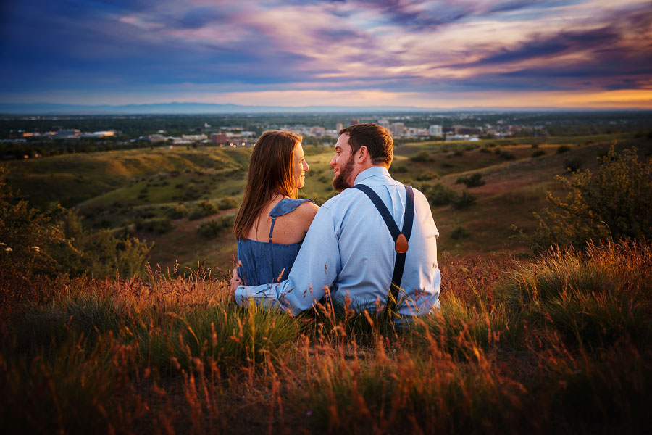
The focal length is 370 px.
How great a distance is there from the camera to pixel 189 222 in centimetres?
3098

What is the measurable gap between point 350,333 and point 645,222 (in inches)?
325

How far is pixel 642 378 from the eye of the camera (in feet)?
6.08

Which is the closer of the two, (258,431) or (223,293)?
(258,431)

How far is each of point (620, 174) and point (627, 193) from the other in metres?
0.47

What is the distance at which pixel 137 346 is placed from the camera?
2.61 metres

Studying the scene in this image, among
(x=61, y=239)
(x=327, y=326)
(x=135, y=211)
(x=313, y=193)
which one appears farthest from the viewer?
(x=135, y=211)

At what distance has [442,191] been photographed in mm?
22922

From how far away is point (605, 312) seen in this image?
2.75 metres

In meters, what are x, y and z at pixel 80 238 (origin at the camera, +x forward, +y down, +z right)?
(23.17, 1.35, -15.53)

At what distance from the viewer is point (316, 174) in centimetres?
4803

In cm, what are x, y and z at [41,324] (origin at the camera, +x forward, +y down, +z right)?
(336, 98, -260)

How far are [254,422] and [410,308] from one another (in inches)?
66.7

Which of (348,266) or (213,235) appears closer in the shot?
(348,266)

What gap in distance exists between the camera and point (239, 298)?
3416 millimetres

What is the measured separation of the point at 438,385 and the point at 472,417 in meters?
0.21

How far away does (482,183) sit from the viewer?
2497 centimetres

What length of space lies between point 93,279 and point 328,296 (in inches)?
178

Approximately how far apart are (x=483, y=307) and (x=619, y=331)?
0.91 m

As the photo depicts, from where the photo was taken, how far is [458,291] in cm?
439

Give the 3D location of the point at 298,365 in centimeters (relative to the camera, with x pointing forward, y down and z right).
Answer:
(258, 103, -19)

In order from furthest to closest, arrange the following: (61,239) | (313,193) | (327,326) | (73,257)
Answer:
(313,193) > (73,257) > (61,239) > (327,326)

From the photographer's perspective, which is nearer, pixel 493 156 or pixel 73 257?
pixel 73 257
